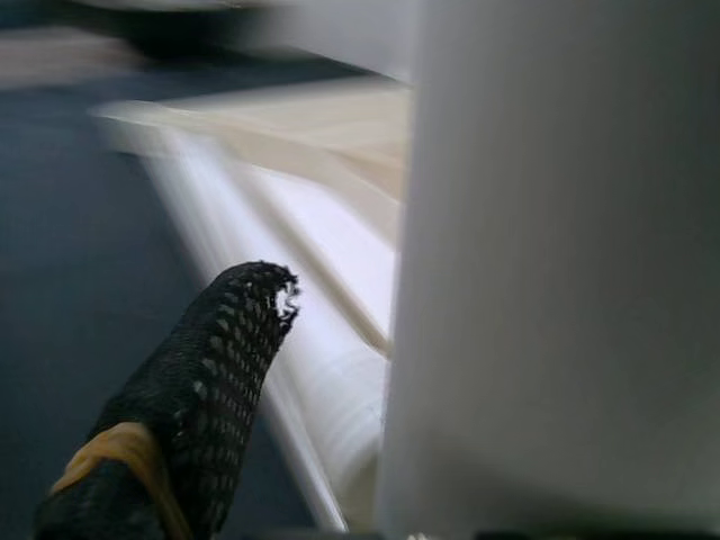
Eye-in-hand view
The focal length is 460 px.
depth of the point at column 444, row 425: 6.7 centimeters.
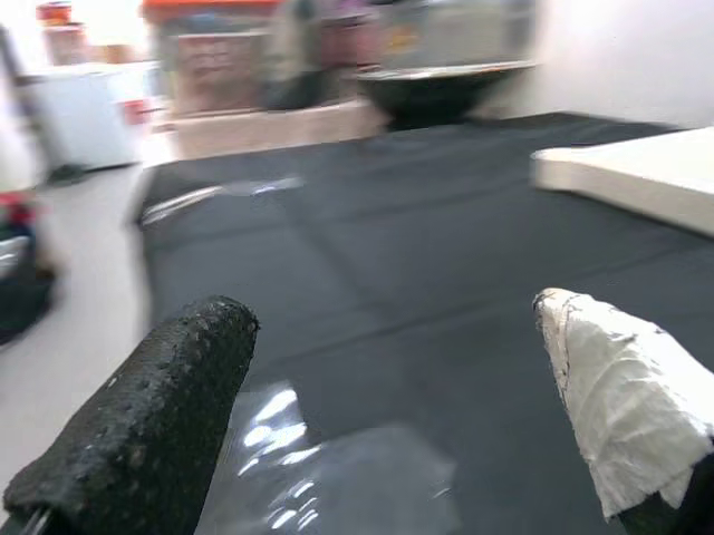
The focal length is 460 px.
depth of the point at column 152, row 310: 34.3 centimeters.
